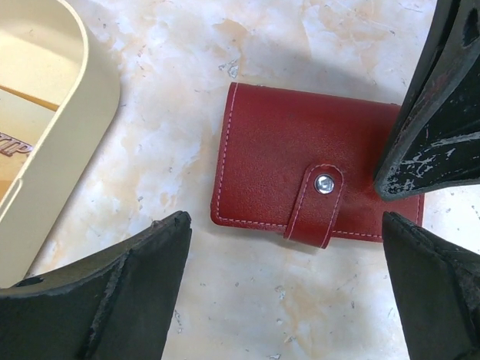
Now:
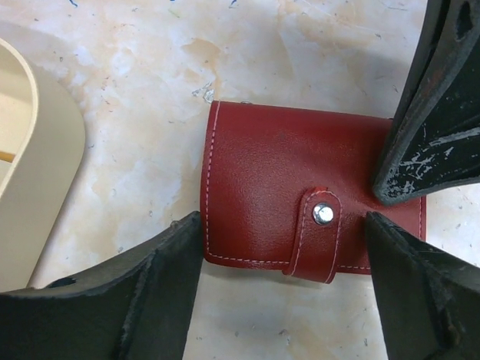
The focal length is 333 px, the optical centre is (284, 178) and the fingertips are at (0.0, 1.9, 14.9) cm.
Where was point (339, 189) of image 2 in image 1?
[341, 164]
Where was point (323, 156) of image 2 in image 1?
[330, 136]
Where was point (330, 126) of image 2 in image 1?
[339, 110]
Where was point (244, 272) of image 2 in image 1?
[247, 232]
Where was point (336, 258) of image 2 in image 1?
[332, 224]
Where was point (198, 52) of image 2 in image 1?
[227, 31]
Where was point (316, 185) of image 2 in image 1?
[320, 159]
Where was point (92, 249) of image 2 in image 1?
[116, 195]
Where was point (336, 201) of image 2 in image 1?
[337, 174]
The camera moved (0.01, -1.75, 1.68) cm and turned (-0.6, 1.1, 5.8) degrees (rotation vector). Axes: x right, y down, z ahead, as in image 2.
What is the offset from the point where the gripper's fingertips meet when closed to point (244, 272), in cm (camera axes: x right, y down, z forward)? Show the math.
Match in image 1: (247, 232)
Lens distortion: small
Corrected for the turn = (247, 232) rotated by (0.6, -1.1, -5.8) degrees = (246, 232)
Shift in y = 232 - 272 = -40 px
Pixels from centre = 232 - 178 = 54 px
Depth = (focal length × move down - pixels from centre × move ahead) / shift = (333 × (-1.75) - 54 × 1.68) / (-40) = (-582.75 - 90.72) / (-40) = -673.47 / (-40) = 16.8 cm
Right of the camera = (x - centre x) × depth / focal length = (244 - 284) × 16.8 / 333 = -2.0 cm
Down from the camera = (y - centre y) × depth / focal length = (272 - 178) × 16.8 / 333 = 4.7 cm
Offset = (right, down, depth) - fingertips = (-2.0, 4.7, 16.8) - (0.0, 1.9, 14.9) = (-2.0, 2.8, 1.9) cm
Between the fingers? no
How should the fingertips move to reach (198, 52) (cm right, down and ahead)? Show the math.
Match in image 1: (227, 31)
Lens distortion: small
Corrected for the turn = (227, 31) rotated by (0.6, -1.1, -5.8) degrees = (205, 33)
Shift in y = 33 - 52 = -19 px
Pixels from centre = 33 - 178 = -145 px
Depth = (focal length × move down - pixels from centre × move ahead) / shift = (333 × (-1.75) - (-145) × 1.68) / (-19) = (-582.75 - (-243.6)) / (-19) = -339.15 / (-19) = 17.8 cm
Right of the camera = (x - centre x) × depth / focal length = (198 - 284) × 17.8 / 333 = -4.6 cm
Down from the camera = (y - centre y) × depth / focal length = (52 - 178) × 17.8 / 333 = -6.7 cm
Offset = (right, down, depth) - fingertips = (-4.6, -6.7, 17.8) - (0.0, 1.9, 14.9) = (-4.6, -8.6, 2.9) cm
Between the fingers? no
